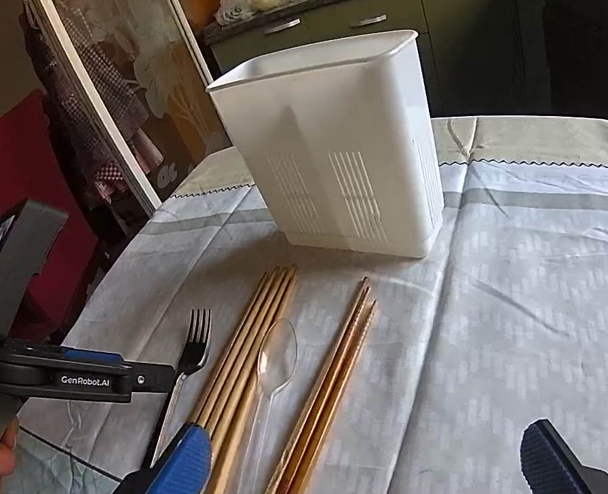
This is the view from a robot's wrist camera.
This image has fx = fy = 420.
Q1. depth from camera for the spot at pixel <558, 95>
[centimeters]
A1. 130.2 centimeters

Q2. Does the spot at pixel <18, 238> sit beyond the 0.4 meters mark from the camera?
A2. No

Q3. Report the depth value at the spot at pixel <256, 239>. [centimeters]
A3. 40.4 centimeters

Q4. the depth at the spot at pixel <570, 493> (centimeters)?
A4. 6.4 centimeters

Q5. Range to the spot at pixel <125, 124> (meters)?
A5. 1.202 meters

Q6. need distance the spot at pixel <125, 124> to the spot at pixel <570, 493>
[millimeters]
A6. 1373 millimeters

